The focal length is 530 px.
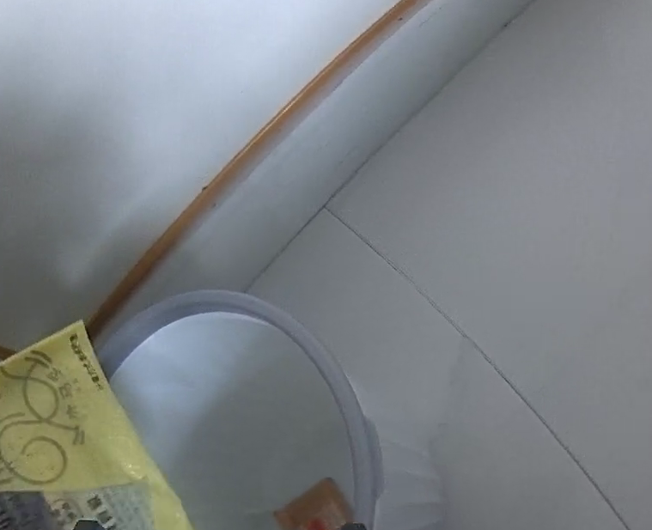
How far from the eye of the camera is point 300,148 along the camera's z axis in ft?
1.509

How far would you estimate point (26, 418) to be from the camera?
0.558ft

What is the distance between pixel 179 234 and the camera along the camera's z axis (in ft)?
1.443

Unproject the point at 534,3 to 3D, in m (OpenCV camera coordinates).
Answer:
(0.251, -0.316, 0.534)

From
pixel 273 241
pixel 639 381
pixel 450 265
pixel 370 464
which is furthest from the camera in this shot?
pixel 273 241

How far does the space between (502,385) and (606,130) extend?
10.48 inches

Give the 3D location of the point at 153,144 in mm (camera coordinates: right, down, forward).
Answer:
(-123, -94, 377)

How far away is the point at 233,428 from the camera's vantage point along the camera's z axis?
1.243ft

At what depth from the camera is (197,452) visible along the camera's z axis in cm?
36.1

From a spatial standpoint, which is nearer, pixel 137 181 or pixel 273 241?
pixel 137 181

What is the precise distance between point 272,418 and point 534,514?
22.2 centimetres

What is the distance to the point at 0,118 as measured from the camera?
0.286 m

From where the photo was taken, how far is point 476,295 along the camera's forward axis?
1.462 ft

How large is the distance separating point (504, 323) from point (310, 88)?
0.815 ft

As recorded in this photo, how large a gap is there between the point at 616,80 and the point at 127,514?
0.557 meters

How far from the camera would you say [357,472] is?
0.193 meters

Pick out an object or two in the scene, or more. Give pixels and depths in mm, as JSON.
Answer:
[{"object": "white bin", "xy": [347, 403], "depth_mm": 206}]

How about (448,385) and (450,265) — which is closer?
(448,385)
